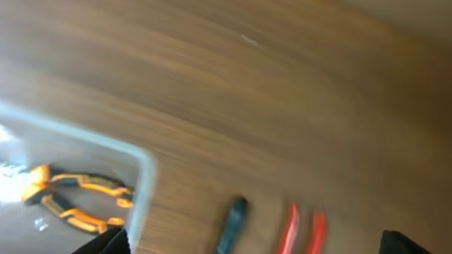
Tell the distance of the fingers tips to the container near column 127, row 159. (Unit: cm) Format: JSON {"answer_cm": 30.8}
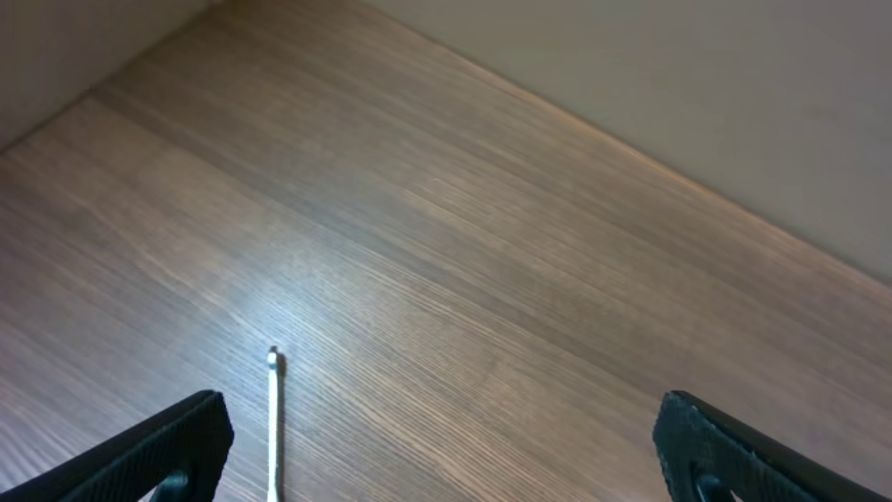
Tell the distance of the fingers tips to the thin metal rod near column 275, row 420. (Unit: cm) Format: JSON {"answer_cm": 28.2}
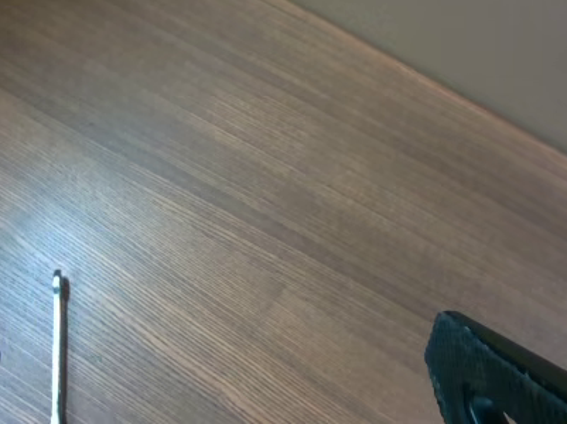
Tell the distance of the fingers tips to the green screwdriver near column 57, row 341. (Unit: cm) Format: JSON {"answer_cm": 28.0}
